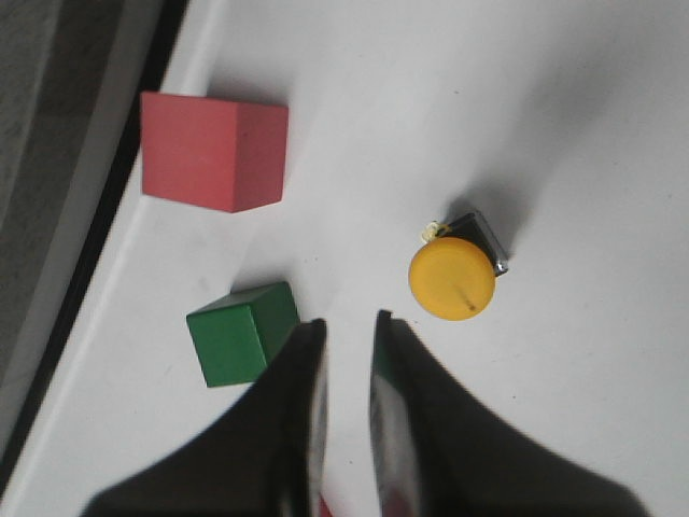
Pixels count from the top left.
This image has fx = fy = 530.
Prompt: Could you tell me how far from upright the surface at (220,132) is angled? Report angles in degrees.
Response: 89°.

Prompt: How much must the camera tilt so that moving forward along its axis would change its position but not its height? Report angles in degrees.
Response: 64°.

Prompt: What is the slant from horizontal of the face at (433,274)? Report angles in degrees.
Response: 6°.

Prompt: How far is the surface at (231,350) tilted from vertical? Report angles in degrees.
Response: 90°.

